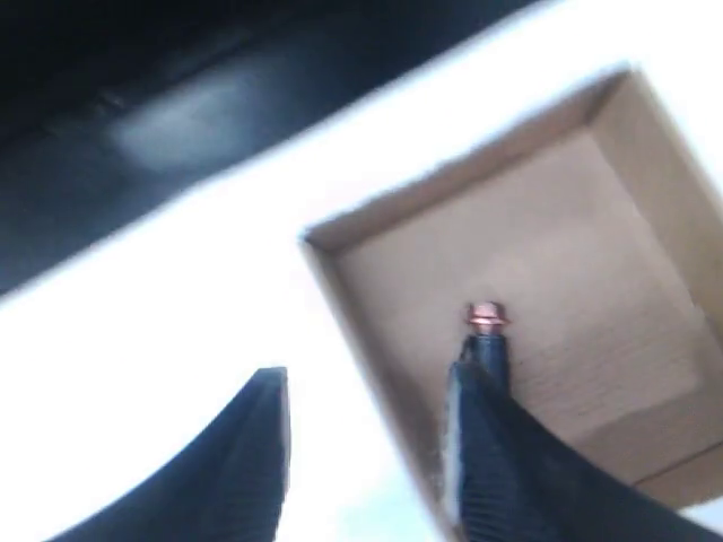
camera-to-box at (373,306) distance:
33.7 cm
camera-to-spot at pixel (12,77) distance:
39.8 cm
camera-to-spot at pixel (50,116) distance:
41.1 cm
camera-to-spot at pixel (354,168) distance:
35.8 cm
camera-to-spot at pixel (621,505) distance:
6.7 cm
